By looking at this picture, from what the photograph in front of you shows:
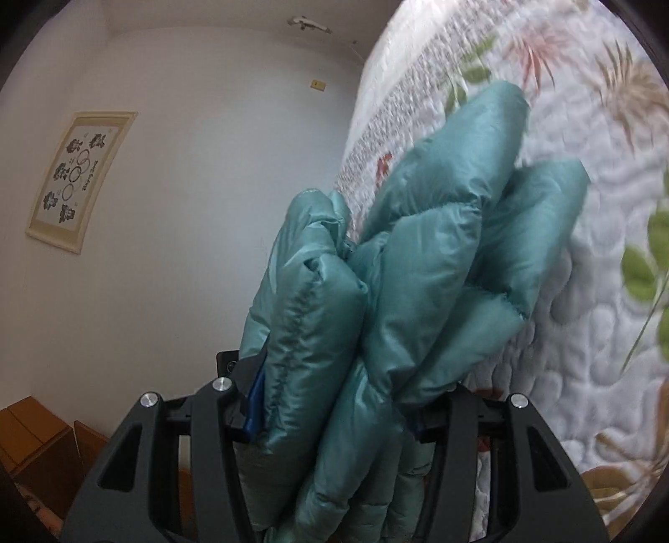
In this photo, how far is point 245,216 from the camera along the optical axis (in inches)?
45.13

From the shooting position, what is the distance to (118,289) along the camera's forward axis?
908 mm

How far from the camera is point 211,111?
1109 mm

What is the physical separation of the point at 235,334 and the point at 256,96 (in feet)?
4.377

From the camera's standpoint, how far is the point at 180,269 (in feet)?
3.384

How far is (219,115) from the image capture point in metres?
1.124

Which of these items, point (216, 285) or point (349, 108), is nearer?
point (216, 285)

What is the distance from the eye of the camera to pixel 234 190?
113.8cm

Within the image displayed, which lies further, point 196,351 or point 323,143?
point 323,143

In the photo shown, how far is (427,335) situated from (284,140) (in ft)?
4.616

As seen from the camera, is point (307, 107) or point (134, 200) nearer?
point (134, 200)

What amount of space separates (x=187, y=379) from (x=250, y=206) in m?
0.892

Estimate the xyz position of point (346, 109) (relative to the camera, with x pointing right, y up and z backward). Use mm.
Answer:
(50, 1018, -1337)

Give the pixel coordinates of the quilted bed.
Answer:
(586, 334)

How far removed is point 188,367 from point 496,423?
4.160ft

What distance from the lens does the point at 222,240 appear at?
3.632ft

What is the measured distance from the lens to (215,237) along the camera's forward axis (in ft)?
3.599

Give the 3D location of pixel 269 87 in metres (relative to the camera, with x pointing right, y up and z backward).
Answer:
(-0.418, 1.155, -1.219)
